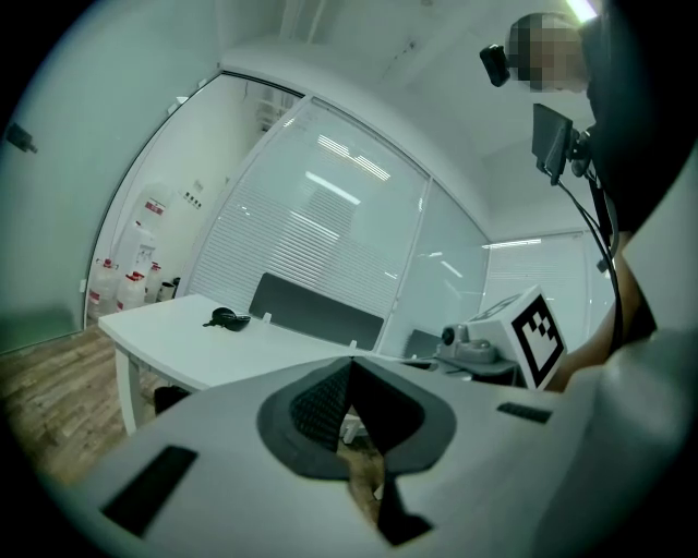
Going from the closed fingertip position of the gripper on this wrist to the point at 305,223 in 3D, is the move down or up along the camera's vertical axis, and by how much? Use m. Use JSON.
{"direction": "up", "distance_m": 0.372}

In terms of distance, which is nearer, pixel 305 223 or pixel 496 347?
pixel 496 347

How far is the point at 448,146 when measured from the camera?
147.4 cm

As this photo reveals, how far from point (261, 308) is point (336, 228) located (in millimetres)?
633

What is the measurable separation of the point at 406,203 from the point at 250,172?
1.117 meters

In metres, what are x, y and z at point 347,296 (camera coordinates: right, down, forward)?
(-0.008, 0.113, 1.008)

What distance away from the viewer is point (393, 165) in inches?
46.14

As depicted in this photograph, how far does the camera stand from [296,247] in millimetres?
895

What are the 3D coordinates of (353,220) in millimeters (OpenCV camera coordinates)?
(34, -377, 1032)

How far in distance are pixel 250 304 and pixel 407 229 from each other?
1.175 meters

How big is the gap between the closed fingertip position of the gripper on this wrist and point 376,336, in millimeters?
1010

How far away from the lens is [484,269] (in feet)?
5.536

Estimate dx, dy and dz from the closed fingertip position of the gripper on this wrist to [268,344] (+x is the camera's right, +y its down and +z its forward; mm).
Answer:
(-314, 202, 462)

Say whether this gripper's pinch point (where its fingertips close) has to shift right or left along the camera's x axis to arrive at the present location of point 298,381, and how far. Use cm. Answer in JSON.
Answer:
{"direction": "left", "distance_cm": 3.2}

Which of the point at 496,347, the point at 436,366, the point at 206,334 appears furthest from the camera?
the point at 206,334

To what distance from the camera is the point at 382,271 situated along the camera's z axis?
110.4cm

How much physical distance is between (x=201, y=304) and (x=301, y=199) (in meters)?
0.761

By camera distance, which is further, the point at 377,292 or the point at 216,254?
the point at 377,292

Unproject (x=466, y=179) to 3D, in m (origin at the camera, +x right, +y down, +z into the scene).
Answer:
(1.431, -1.214, 1.573)

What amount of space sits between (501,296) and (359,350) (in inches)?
71.19

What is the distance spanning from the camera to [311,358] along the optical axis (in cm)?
62.1

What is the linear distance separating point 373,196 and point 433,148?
1109mm

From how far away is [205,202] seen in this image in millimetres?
1564

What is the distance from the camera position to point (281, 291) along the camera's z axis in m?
0.821

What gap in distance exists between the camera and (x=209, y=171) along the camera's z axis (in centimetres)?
154.3

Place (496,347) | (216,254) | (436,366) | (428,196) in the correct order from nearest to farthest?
(496,347) → (436,366) → (216,254) → (428,196)

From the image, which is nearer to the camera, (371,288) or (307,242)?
(307,242)
